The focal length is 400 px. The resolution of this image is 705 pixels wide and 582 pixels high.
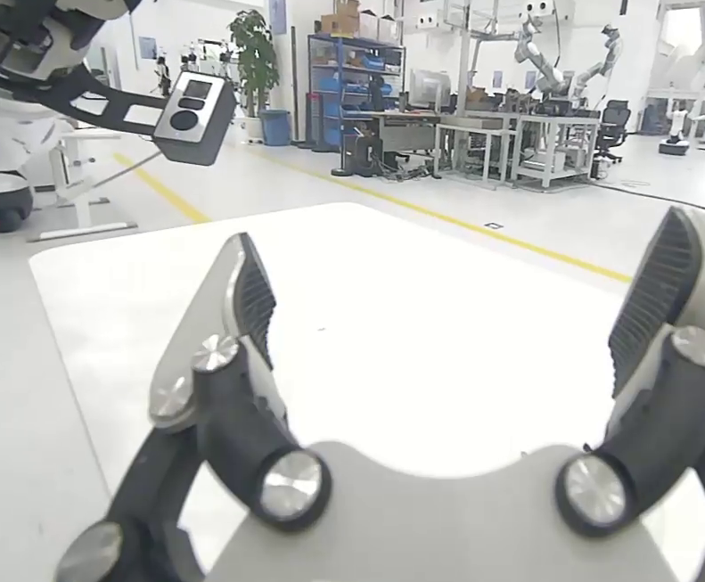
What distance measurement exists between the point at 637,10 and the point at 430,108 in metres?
3.980

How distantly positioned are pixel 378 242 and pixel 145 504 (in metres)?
0.718

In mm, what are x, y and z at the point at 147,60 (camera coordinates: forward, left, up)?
(6084, 2944, 3426)

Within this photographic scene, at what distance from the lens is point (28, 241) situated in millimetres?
2707

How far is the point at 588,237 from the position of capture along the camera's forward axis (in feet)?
8.402

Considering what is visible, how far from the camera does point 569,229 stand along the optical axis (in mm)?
2721

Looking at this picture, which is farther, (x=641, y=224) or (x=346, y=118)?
(x=346, y=118)

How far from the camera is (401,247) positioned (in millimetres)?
765

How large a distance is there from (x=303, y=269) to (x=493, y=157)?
13.076 ft

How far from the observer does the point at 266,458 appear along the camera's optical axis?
0.241 ft

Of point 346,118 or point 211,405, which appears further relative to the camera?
point 346,118

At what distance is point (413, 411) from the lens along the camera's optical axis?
0.395 metres

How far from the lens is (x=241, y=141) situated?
562.2cm

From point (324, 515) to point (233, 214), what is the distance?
3.238m

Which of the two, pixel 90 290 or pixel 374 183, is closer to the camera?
pixel 90 290

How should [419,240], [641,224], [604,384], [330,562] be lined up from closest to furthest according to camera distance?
[330,562] < [604,384] < [419,240] < [641,224]

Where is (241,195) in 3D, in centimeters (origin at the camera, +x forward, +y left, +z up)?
(355.6, 89.8, 83.8)

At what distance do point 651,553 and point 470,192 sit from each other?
12.837 ft

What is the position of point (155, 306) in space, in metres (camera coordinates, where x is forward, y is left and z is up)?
(0.592, 0.238, -0.008)

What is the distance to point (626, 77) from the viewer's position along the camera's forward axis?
4823mm

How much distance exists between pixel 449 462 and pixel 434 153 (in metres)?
4.278

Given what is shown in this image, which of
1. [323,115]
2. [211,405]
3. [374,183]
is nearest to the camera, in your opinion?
[211,405]

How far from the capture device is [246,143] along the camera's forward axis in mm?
5595
